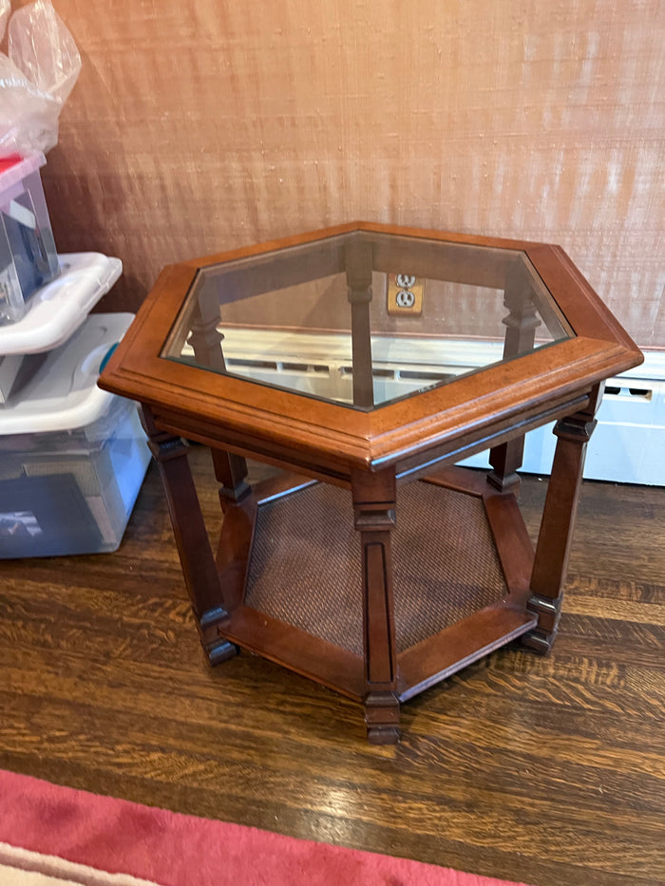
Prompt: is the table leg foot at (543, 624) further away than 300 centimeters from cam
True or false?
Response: false

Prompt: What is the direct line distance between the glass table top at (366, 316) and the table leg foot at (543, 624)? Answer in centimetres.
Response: 51

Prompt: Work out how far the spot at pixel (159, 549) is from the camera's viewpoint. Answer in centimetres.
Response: 156

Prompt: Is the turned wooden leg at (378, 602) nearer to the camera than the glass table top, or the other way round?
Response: turned wooden leg

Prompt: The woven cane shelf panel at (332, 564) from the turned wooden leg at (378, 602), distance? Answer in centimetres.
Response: 31

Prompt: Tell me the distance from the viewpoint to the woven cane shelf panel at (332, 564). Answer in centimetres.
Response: 142

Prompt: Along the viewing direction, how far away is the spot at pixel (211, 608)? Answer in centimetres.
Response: 131

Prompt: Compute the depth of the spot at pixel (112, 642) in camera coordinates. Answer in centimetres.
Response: 141

